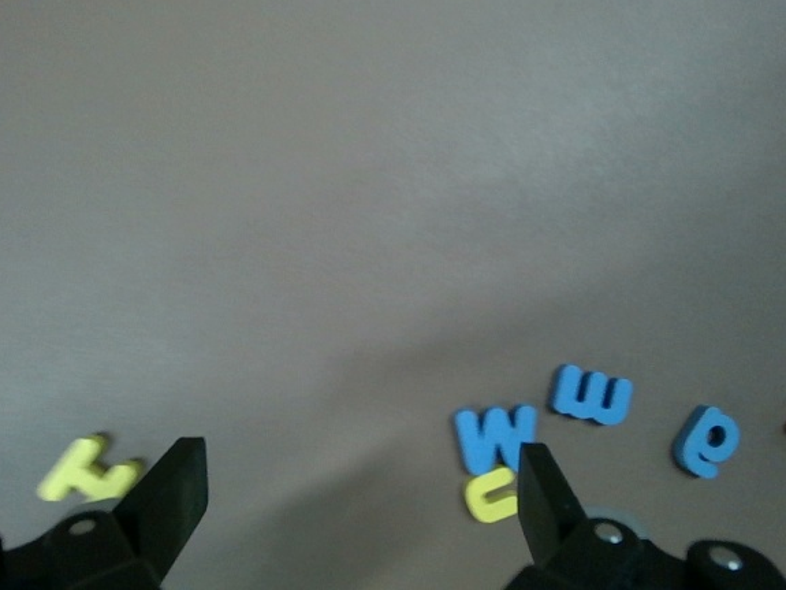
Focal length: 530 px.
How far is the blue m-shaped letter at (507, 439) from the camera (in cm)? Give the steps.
Real span ~ 3.7 cm
Opposite edges: (460, 443), (535, 437)
Span in pixels = sqrt((535 - 460)**2 + (443 - 437)**2) = 75 px
Distance = focal length * real span / span in pixels = 530 * 3.7 / 75 = 26.1 cm
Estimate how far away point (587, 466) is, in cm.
26.5
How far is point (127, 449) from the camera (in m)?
0.246
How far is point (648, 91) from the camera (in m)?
0.278
